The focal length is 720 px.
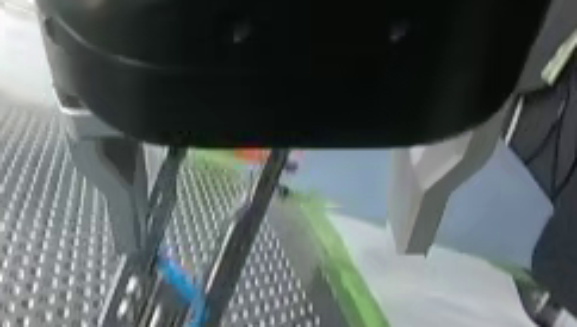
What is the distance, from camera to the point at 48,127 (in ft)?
2.36

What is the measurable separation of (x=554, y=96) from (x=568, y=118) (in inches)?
2.77

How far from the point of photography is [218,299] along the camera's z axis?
19.4cm

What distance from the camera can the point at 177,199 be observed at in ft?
2.18

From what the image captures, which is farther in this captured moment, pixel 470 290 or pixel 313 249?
pixel 470 290

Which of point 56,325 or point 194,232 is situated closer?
point 56,325

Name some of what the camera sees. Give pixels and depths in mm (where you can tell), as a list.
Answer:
- thin metal post (225, 261): 191 mm
- forked clip (139, 290)

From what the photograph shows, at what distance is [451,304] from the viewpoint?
0.71m

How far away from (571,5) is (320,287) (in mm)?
914

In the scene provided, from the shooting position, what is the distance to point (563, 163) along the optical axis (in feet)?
4.08

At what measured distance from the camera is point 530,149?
1.34 metres

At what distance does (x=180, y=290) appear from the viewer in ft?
0.63

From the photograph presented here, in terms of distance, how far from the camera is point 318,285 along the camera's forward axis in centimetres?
59.3

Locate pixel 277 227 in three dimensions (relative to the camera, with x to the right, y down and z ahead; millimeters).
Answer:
(-10, 62, 698)

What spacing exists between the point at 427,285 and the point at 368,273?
89mm

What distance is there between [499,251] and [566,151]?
0.33 m

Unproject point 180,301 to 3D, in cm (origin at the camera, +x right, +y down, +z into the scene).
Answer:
(-2.9, 3.7, 19.1)

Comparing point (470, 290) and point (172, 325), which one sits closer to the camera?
point (172, 325)
